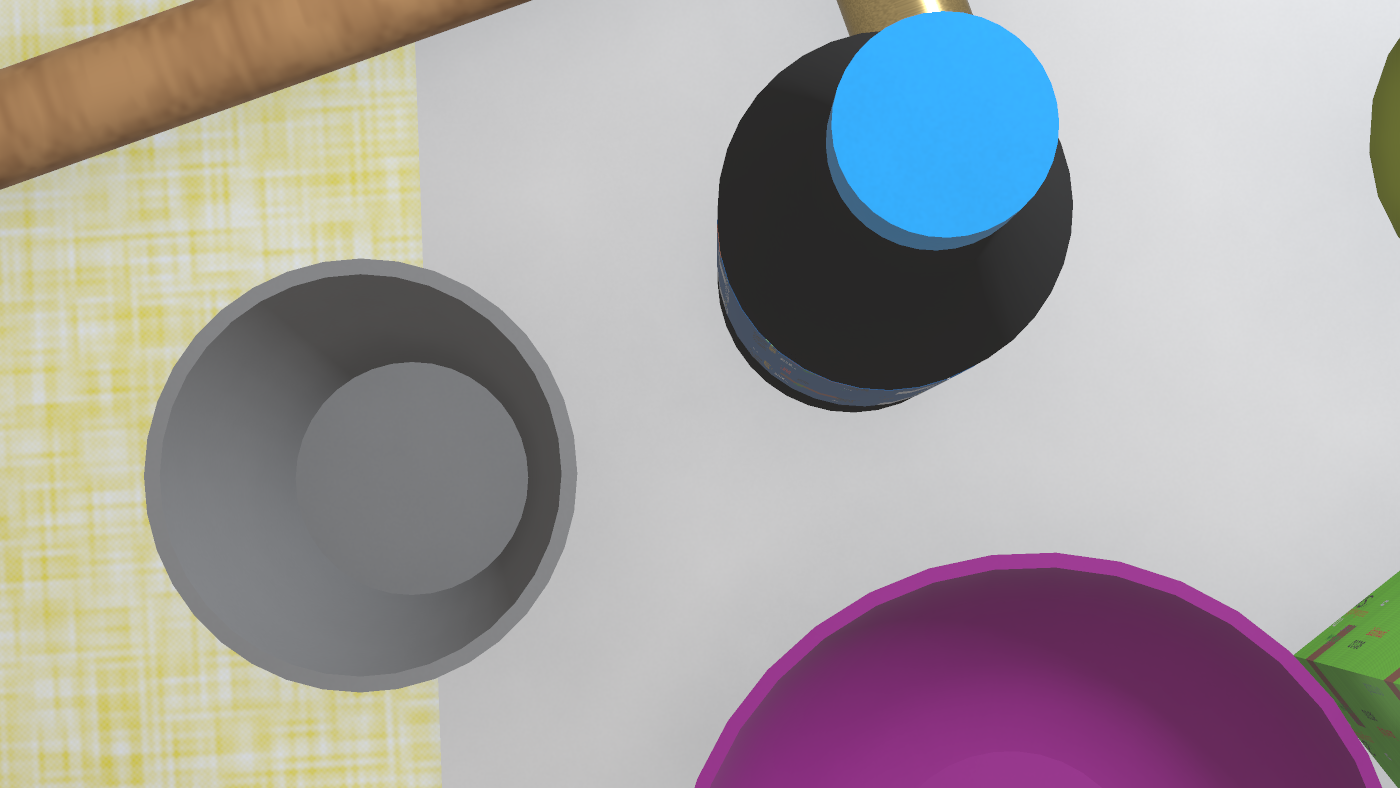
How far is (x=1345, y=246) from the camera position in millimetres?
561

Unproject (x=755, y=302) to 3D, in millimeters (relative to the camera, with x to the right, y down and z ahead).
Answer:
(9, -15, 420)

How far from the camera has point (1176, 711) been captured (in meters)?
0.54

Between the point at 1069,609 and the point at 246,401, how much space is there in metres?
0.18

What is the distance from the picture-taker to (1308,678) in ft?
1.65

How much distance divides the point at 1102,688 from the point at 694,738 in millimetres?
90

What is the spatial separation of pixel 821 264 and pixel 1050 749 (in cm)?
19.7

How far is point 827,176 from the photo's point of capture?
358mm

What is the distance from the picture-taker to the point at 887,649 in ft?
1.75

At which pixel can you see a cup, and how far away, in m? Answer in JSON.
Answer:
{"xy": [360, 475], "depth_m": 0.556}

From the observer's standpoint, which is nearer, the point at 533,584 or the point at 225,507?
the point at 533,584

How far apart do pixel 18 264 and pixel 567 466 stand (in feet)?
0.53

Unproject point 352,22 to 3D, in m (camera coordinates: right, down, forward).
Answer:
(-0.075, -0.080, 0.541)

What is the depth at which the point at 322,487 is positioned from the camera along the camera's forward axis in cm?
55.6

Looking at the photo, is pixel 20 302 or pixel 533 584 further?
pixel 20 302

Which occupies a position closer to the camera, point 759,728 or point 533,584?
point 533,584

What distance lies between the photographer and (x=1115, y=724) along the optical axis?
21.63 inches

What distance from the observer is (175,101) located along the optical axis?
0.54 m
